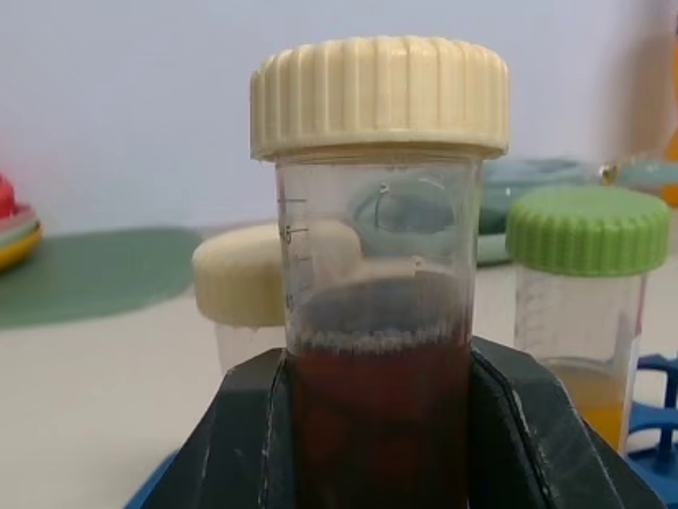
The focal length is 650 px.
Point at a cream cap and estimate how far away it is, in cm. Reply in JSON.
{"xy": [384, 89], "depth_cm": 7.0}
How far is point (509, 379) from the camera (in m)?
0.08
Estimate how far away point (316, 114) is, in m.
0.07
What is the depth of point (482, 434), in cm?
8.0
